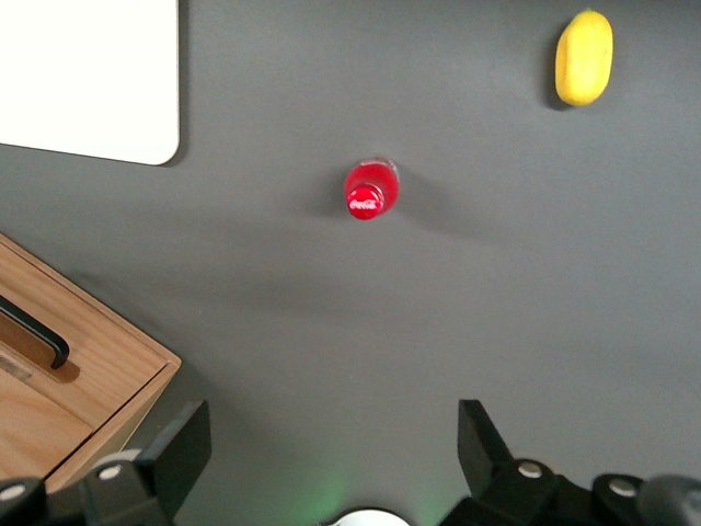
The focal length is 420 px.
Operator: How far does the spot at (501, 329) lie from the point of view of this shot? Answer in a sentence.
Robot: The depth of the spot at (501, 329) is 548 mm.
Operator: Find the depth of the spot at (135, 241). Answer in a sentence.
Robot: From where the picture was taken, the spot at (135, 241) is about 553 mm away.
Operator: between the spot at (249, 102) and the spot at (538, 377) which is further from camera
Answer in a sentence.
Robot: Comparing the spot at (249, 102) with the spot at (538, 377), the object at greater depth is the spot at (538, 377).
